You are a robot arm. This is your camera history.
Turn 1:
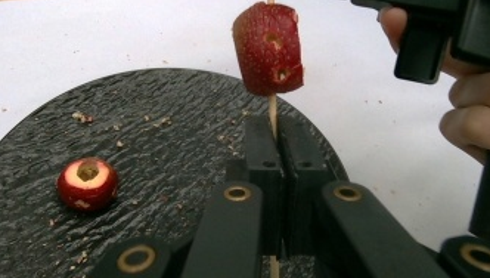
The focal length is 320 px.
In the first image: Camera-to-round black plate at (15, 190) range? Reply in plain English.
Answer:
0.168 m from the camera.
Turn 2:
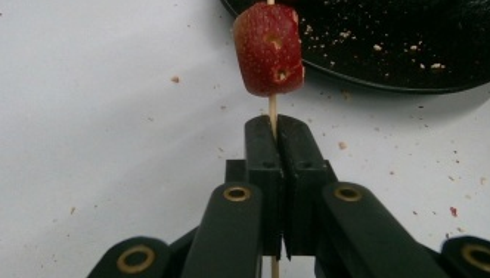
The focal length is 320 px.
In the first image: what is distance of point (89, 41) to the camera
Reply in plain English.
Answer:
Looks like 0.296 m.
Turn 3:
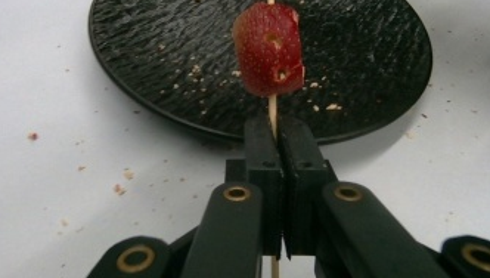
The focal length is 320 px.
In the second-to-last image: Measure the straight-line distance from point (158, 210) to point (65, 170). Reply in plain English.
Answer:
approx 0.047 m
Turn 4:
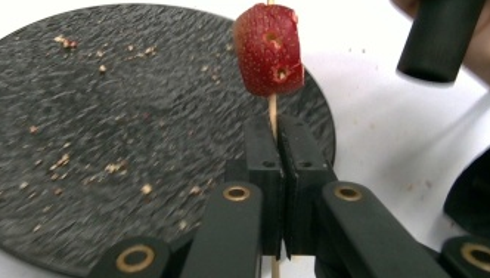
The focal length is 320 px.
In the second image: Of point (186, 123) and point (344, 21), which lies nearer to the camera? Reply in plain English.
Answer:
Point (186, 123) is nearer the lens.
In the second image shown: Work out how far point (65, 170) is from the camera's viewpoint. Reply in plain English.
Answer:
It's 0.143 m away.
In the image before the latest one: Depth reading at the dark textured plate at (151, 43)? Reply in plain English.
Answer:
Looks like 0.182 m.
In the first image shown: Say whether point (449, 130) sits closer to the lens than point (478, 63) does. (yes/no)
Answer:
no
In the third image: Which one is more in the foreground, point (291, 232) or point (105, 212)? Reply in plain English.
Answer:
It's point (291, 232).
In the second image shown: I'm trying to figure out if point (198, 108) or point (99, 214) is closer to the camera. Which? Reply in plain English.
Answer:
Should be point (99, 214).
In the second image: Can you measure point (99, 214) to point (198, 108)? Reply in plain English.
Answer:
My estimate is 0.069 m.
